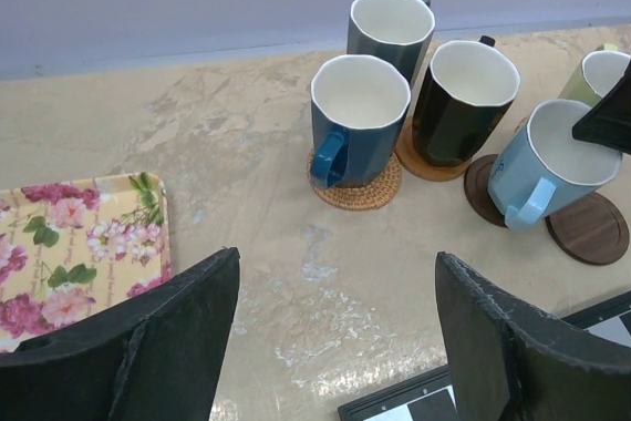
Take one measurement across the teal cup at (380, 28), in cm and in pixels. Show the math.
True span: about 8.0 cm
Endpoints: (349, 17), (428, 47)
Apparent span = sqrt((428 - 349)^2 + (47 - 17)^2) = 85 px
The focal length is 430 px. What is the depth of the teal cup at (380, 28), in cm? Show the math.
Distance = focal length * true span / apparent span = 430 * 8.0 / 85 = 40.5 cm
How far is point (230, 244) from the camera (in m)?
0.400
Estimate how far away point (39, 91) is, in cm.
46.3
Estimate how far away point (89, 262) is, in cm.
37.1
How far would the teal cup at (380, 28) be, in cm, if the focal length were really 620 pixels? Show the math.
Distance = focal length * true span / apparent span = 620 * 8.0 / 85 = 58.4 cm
